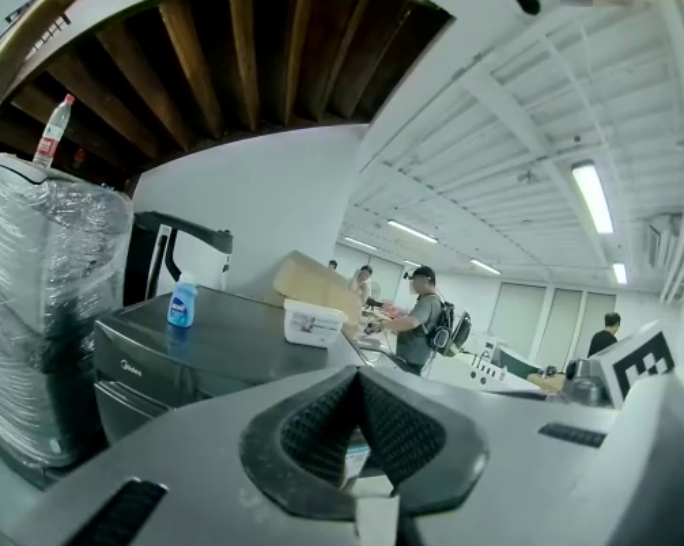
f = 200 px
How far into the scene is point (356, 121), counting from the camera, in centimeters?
Roughly 156.8 centimeters
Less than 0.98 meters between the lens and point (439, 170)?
Nope
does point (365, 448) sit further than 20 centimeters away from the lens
Yep
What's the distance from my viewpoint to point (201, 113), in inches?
Roughly 37.2 inches
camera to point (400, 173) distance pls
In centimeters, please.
Roughly 247.2 centimeters
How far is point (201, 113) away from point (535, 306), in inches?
Roughly 259.0 inches
